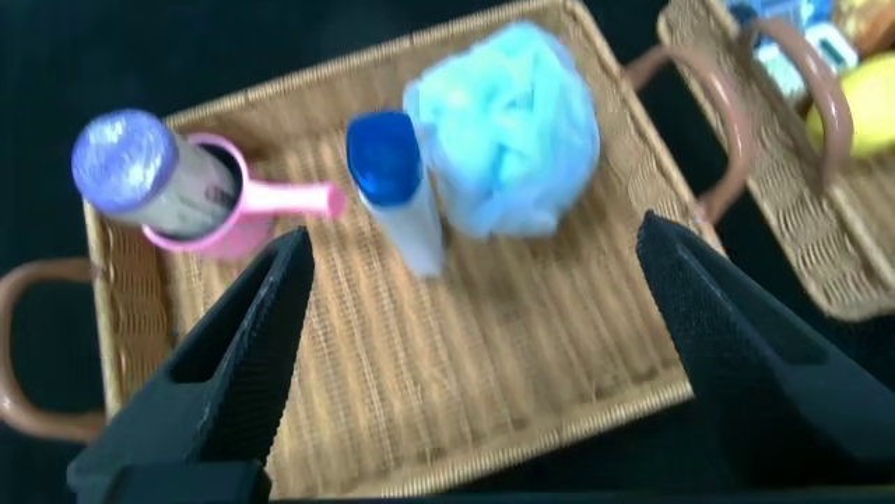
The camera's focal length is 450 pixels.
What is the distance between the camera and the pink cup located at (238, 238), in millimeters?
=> Estimated at 339 millimeters.
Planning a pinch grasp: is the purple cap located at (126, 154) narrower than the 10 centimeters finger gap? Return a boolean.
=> True
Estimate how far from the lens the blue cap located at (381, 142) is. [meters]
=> It's roughly 0.198 meters from the lens.
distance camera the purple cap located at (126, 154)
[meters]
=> The depth is 0.265 meters.
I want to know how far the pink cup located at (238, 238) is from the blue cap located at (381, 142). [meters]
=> Best guess: 0.193 meters.
